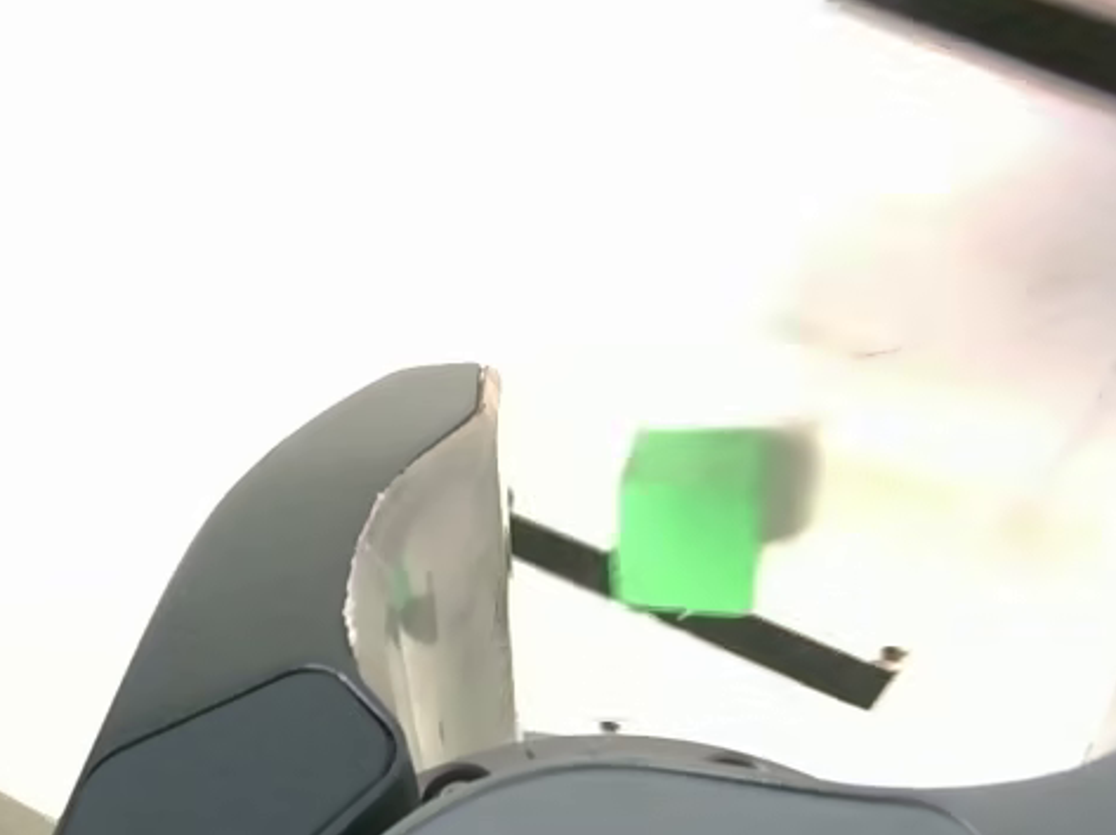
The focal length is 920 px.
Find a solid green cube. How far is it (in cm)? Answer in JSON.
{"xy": [690, 546], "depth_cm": 25.5}
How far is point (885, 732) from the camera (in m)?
0.31
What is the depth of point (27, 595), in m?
0.41
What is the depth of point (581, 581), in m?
0.32
